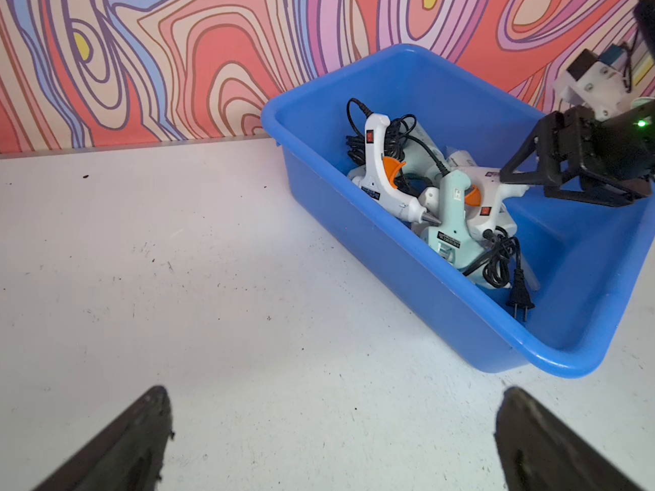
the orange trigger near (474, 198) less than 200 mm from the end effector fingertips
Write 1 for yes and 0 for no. 0
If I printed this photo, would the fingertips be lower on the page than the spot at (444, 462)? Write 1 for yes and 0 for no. 0
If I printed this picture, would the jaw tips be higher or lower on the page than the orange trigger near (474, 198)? Lower
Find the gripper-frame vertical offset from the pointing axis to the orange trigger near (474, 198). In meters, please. 0.090 m down
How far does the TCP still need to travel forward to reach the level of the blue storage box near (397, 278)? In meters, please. Roughly 0.241 m
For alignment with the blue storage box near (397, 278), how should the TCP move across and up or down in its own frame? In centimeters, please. 7.1 cm right; 14.1 cm down
